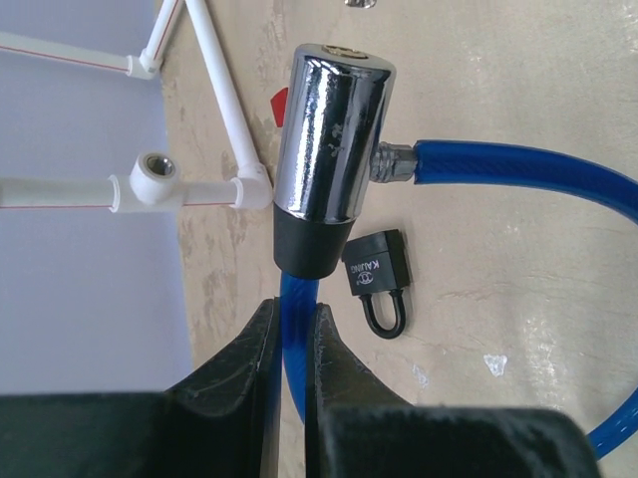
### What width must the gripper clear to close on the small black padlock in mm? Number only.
50

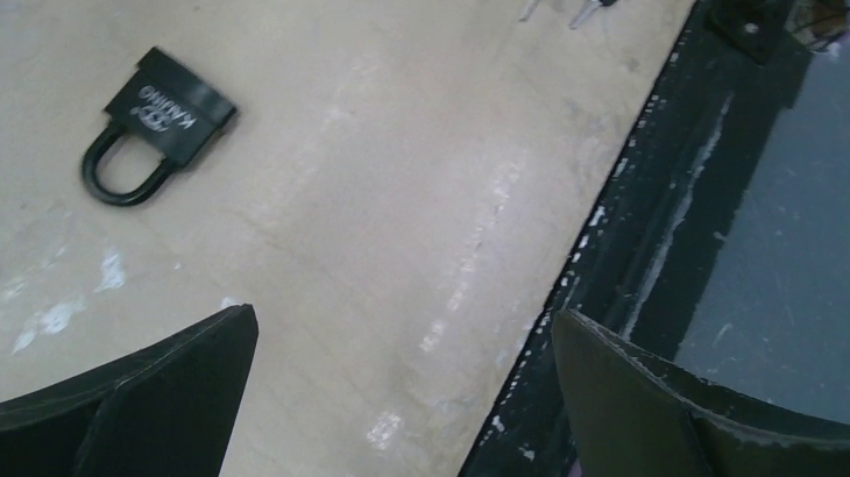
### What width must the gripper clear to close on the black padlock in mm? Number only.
52

